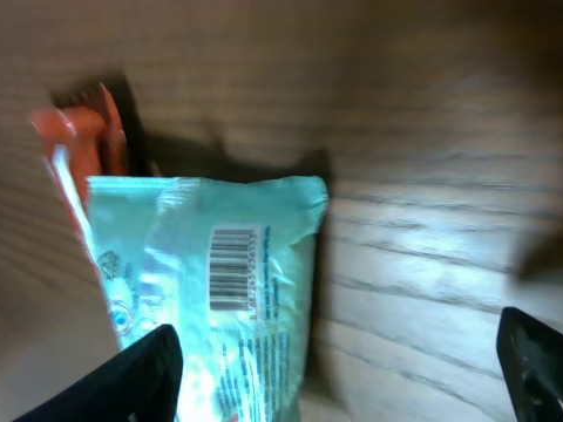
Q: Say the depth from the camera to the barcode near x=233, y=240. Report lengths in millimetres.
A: about 113 millimetres
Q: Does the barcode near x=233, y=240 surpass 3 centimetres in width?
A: no
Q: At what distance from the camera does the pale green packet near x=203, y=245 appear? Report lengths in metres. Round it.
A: about 0.11 metres
